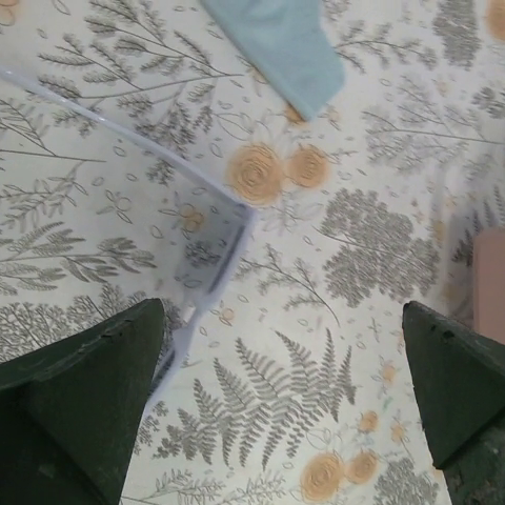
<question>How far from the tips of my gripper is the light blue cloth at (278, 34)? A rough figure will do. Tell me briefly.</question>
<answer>The fingertips are 20 centimeters from the light blue cloth at (278, 34).</answer>
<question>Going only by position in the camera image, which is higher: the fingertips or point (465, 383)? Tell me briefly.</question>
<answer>In the camera image, the fingertips appear higher than point (465, 383).</answer>
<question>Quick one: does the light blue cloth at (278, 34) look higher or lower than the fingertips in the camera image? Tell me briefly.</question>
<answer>In the camera image, the light blue cloth at (278, 34) appears higher than the fingertips.</answer>
